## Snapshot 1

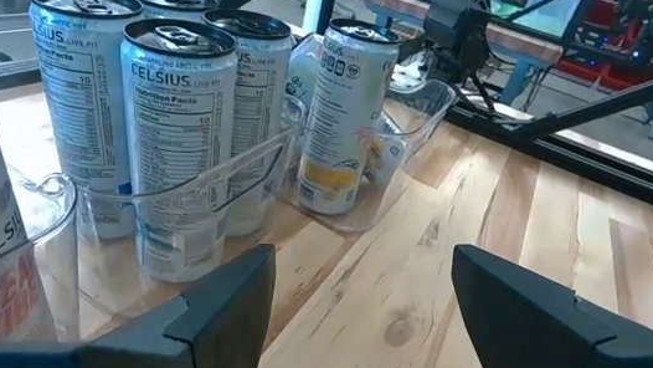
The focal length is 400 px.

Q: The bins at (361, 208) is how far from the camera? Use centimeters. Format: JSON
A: {"estimate_cm": 38.3}
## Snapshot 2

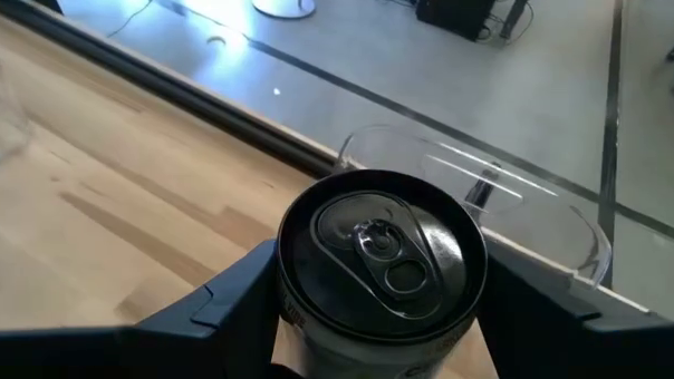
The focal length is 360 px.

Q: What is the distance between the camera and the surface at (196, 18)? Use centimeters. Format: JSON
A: {"estimate_cm": 230.6}
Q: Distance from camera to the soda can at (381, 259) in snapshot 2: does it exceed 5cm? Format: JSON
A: {"estimate": true}
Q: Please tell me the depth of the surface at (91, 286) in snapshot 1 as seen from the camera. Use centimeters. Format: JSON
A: {"estimate_cm": 25.7}
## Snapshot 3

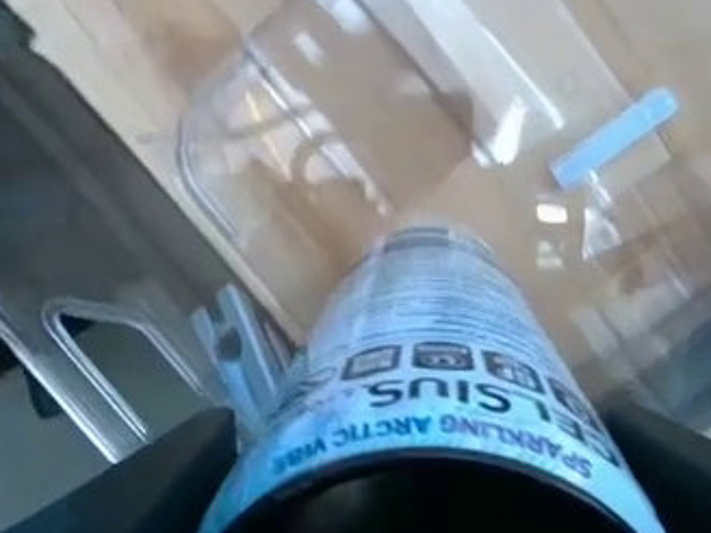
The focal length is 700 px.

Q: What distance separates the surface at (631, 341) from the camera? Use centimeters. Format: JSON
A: {"estimate_cm": 22.3}
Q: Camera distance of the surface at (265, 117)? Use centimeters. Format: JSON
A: {"estimate_cm": 21.9}
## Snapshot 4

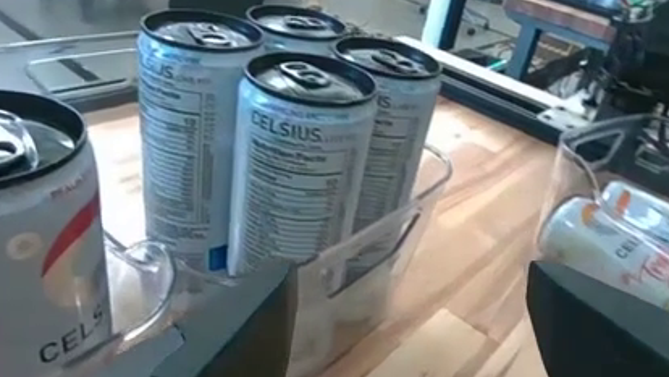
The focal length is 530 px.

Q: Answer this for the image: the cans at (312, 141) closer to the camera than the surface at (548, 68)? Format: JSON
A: {"estimate": true}
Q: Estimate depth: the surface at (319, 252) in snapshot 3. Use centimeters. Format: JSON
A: {"estimate_cm": 22.5}
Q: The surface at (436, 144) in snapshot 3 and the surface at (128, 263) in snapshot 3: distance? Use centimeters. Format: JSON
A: {"estimate_cm": 10.6}
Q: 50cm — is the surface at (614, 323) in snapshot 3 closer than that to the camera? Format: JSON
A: {"estimate": true}
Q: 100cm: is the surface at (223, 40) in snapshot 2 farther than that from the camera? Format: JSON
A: {"estimate": true}
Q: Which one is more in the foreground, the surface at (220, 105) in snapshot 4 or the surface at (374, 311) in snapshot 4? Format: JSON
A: {"estimate": "surface at (220, 105) in snapshot 4"}
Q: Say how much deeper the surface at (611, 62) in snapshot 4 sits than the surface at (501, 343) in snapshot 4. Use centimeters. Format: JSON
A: {"estimate_cm": 23.2}
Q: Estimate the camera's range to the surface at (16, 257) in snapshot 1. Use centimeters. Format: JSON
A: {"estimate_cm": 15.1}
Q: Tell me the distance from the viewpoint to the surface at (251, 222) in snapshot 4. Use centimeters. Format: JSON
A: {"estimate_cm": 22.3}
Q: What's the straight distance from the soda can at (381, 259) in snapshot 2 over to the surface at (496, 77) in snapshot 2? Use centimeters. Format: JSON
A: {"estimate_cm": 258.3}
